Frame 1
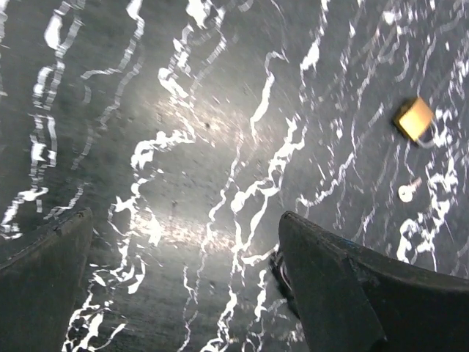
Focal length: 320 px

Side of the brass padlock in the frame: right.
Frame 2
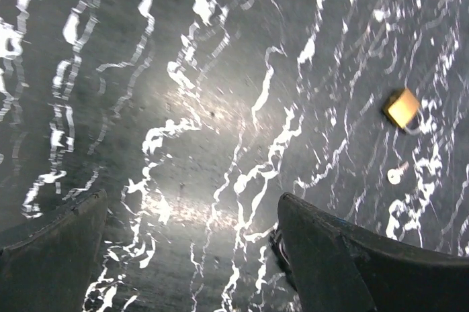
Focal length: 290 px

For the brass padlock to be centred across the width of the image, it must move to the left.
